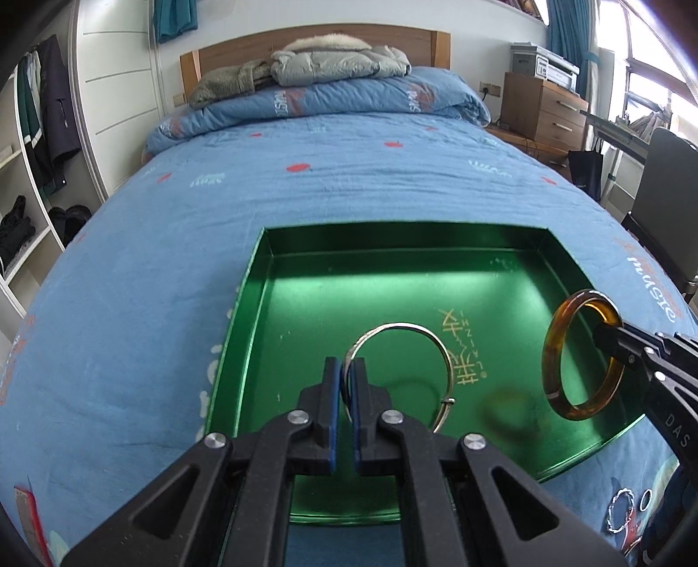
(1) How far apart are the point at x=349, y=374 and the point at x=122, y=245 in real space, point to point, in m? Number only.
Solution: 0.414
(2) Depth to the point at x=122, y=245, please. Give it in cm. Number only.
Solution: 30.5
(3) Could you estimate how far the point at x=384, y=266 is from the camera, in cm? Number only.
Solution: 23.3
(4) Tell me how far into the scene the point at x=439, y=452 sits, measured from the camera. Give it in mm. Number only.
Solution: 63
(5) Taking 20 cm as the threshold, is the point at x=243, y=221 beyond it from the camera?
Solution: Yes.
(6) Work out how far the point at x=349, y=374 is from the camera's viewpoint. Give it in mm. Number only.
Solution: 113
